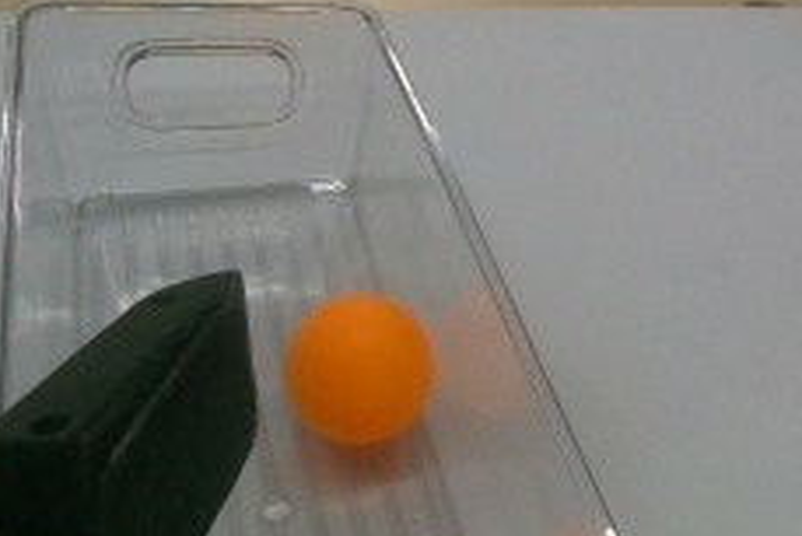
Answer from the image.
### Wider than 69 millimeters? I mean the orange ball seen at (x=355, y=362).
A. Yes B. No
B

